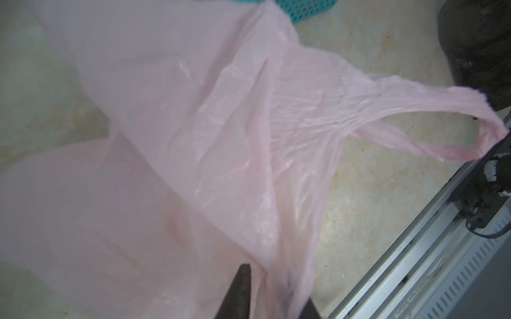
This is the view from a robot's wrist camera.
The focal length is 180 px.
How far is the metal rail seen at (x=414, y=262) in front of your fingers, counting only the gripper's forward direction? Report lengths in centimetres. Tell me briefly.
The metal rail seen at (x=414, y=262): 13.1 cm.
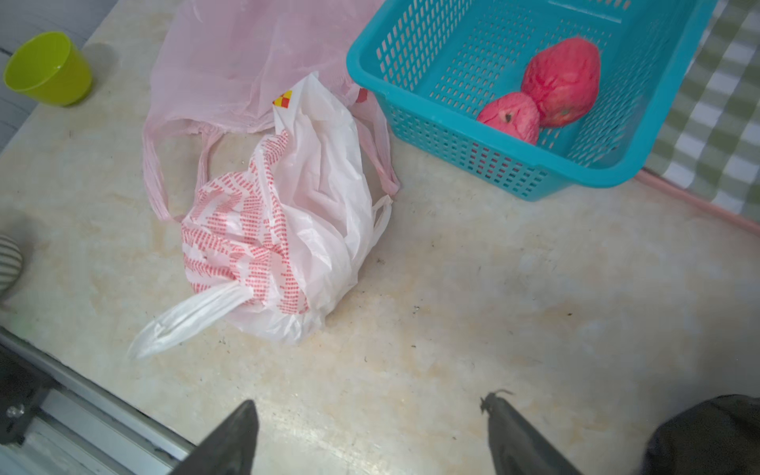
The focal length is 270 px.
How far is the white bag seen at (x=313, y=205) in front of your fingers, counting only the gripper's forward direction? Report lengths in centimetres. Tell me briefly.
The white bag seen at (x=313, y=205): 14.9 cm.
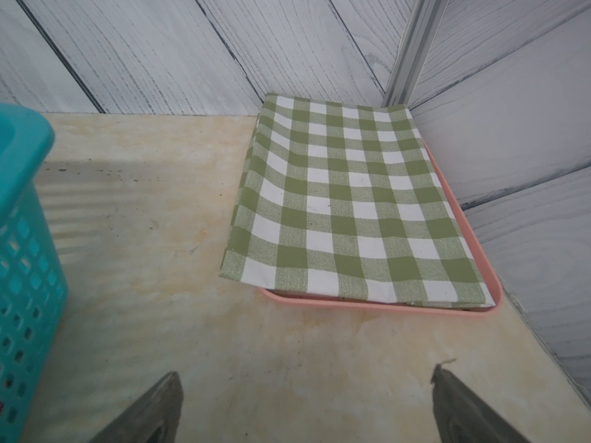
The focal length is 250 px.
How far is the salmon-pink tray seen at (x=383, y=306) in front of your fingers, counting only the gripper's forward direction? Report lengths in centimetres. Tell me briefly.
The salmon-pink tray seen at (x=383, y=306): 8.1 cm.
